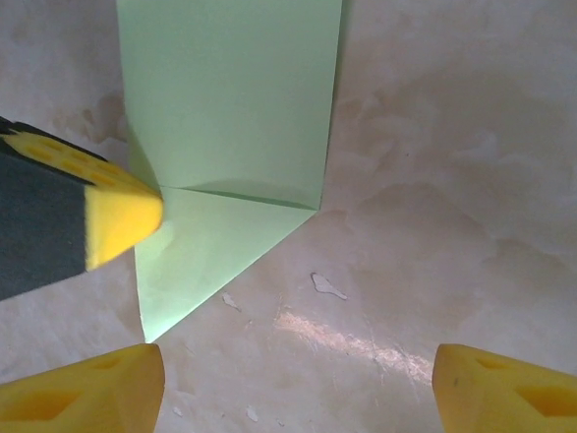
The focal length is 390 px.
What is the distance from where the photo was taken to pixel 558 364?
111mm

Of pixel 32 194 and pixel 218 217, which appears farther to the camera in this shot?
pixel 218 217

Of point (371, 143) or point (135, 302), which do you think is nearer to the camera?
point (371, 143)

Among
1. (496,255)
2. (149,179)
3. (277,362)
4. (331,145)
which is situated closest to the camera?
(496,255)

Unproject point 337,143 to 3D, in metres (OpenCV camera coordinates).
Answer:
(0.018, -0.027, 0.144)

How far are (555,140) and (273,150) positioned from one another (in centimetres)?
9.8

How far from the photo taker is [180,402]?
0.210 metres

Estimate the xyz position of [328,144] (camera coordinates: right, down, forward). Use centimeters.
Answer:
(1.5, -2.7, 14.6)

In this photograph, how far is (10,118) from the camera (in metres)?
0.286

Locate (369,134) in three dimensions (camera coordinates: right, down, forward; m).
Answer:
(0.029, -0.029, 0.137)

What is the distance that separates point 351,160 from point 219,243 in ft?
0.250

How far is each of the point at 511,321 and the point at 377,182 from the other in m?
0.061

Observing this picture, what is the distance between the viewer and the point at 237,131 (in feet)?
0.556

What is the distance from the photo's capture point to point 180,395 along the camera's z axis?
0.210m

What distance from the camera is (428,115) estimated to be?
12.5 centimetres

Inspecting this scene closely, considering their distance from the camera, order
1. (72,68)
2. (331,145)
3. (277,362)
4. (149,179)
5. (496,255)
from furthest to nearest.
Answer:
(72,68) > (149,179) > (277,362) > (331,145) > (496,255)

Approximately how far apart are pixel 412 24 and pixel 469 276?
84 millimetres

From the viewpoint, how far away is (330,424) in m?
0.158

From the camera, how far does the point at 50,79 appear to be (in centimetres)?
25.0

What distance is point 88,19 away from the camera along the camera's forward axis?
22.1cm

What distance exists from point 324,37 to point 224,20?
5.2cm

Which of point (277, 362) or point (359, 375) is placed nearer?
point (359, 375)

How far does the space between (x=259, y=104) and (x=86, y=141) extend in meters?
0.131
